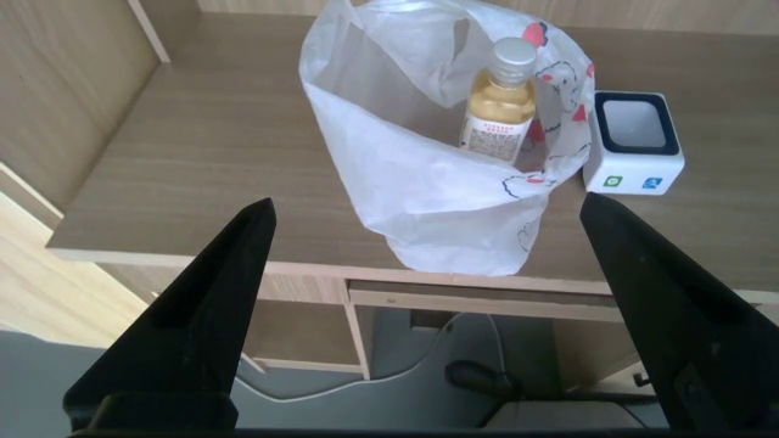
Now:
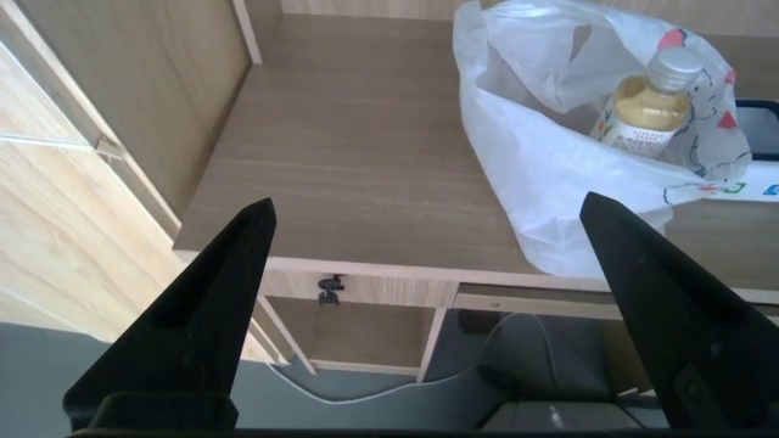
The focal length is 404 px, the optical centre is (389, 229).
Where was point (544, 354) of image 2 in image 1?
[494, 352]
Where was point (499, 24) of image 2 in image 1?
[378, 19]
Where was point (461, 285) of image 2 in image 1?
[348, 281]
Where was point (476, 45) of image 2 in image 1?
[322, 40]
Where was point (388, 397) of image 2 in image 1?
[335, 395]
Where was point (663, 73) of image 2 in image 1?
[499, 65]
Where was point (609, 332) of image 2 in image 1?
[559, 329]
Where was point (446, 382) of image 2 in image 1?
[397, 380]
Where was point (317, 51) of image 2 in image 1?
[228, 50]
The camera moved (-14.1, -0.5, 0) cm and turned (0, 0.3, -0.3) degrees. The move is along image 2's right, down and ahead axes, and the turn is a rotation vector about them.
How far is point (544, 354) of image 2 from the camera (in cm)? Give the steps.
In image 1: (494, 352)
Lens distortion: small
Corrected for the turn = (494, 352) rotated by (0, -0.3, 0.3) degrees = (491, 352)
Shift in x = 491 - 544 = -53 px
Pixels from centre = 491 - 389 = 102 px
Depth = (focal length * move right - pixels from centre * move ahead) / shift = (404 * (-14.1) - 102 * 0) / (-53) = (-5696.4 - 0) / (-53) = -5696.4 / (-53) = 107.5 cm
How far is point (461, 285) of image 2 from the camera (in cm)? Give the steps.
In image 1: (348, 281)
Lens distortion: small
Corrected for the turn = (348, 281) rotated by (0, -0.3, 0.3) degrees = (346, 281)
Shift in x = 346 - 461 = -115 px
Pixels from centre = 346 - 389 = -43 px
Depth = (focal length * move right - pixels from centre * move ahead) / shift = (404 * (-14.1) - (-43) * 0) / (-115) = (-5696.4 - 0) / (-115) = -5696.4 / (-115) = 49.5 cm
